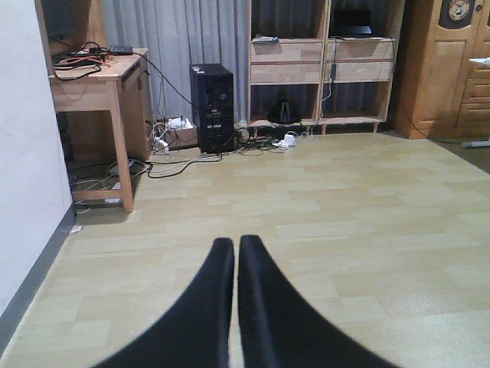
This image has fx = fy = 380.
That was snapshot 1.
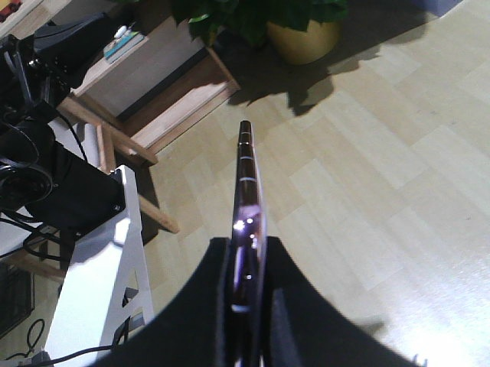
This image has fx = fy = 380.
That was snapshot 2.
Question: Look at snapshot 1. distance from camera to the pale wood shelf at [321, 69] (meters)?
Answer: roughly 2.72 m

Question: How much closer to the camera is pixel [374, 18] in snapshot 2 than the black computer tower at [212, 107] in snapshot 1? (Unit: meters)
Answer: 0.85 m

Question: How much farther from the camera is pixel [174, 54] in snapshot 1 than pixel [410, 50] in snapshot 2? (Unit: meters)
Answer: 1.89 m

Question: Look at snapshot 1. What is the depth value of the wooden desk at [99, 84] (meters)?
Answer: roughly 1.84 m

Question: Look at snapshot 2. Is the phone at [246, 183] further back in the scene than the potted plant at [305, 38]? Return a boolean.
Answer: false

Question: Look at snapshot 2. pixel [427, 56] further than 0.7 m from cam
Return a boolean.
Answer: true

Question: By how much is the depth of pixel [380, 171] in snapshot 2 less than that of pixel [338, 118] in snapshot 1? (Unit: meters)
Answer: 1.76 m

